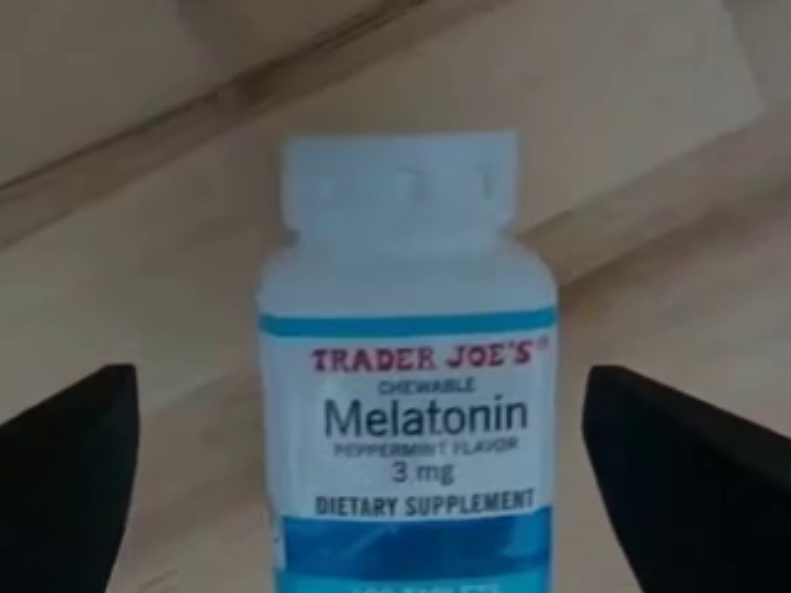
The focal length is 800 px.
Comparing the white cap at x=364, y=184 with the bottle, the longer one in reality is the bottle.
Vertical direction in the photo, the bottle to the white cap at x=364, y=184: up.
